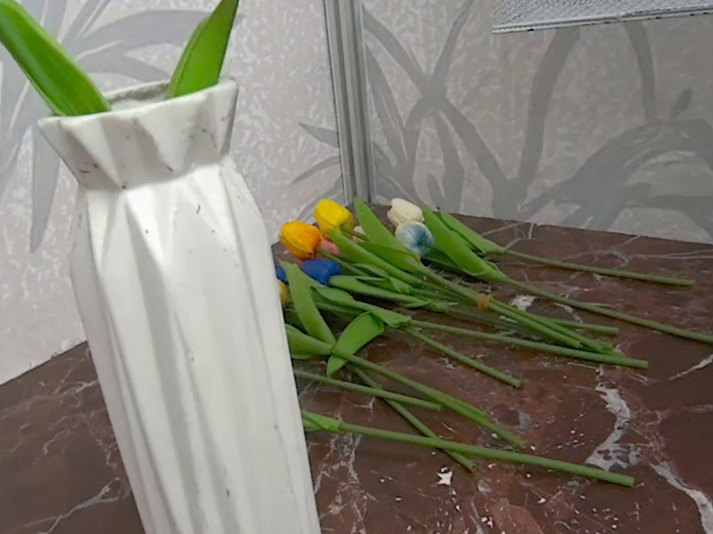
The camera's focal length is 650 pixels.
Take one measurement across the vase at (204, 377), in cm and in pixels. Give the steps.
Actual size ≈ 7.3 cm
Endpoints: (105, 399), (288, 360)
Apparent size = √((288 − 105)² + (399 − 360)²) = 187 px
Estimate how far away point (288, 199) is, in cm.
88.2
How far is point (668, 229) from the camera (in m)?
0.686
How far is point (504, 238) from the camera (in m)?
0.705
